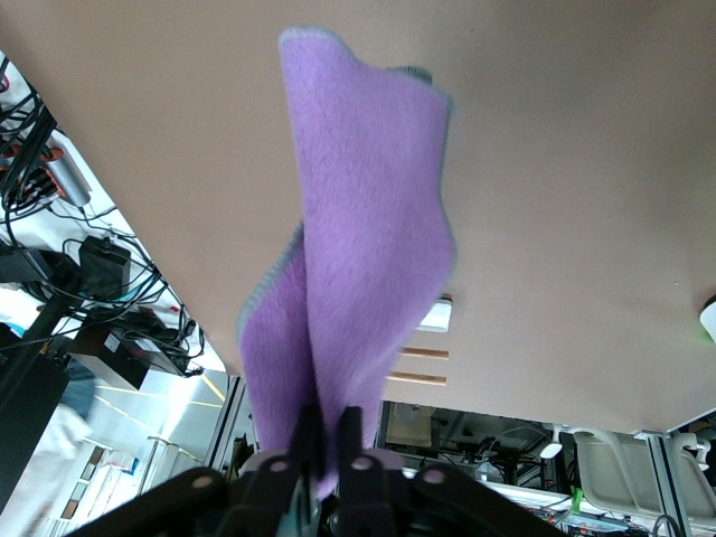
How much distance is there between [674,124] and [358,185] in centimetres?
43.2

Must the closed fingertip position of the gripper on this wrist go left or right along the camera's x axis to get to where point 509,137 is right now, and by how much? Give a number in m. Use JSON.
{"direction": "right", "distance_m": 0.175}

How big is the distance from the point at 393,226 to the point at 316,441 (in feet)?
0.27

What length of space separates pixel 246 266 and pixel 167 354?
1.472 feet

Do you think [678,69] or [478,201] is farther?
[478,201]

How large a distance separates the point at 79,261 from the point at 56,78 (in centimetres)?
44.7

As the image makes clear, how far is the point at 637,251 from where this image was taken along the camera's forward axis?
0.58 metres

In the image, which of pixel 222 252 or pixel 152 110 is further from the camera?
pixel 222 252

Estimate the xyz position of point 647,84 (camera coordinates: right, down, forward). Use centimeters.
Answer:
(27.2, -17.7, 40.7)

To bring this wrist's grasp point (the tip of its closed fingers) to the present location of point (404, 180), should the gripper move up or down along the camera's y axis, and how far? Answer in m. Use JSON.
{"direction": "up", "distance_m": 0.095}

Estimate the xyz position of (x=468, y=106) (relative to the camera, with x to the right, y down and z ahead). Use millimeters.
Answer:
(113, -173, 456)

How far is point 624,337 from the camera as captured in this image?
0.74 m

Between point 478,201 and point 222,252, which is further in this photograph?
point 222,252

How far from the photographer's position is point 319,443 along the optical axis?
143 mm

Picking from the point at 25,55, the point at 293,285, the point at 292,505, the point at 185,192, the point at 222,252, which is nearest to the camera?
the point at 292,505

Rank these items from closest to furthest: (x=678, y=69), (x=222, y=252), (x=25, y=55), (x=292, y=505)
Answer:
1. (x=292, y=505)
2. (x=678, y=69)
3. (x=25, y=55)
4. (x=222, y=252)

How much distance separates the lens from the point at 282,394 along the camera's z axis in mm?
155

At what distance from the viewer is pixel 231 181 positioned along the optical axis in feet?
1.97

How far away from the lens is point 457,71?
0.43 meters

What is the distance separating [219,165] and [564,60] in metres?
0.42

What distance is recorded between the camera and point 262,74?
0.47 metres

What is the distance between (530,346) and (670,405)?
14.83 inches

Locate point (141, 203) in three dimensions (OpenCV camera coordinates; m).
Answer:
(-0.341, -0.104, 0.669)

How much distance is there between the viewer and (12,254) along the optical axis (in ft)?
2.77

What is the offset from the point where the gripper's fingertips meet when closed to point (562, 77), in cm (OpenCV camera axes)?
(20.6, -24.6, 25.2)

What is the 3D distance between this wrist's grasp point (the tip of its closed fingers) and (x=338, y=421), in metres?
0.01

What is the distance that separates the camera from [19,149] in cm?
62.0
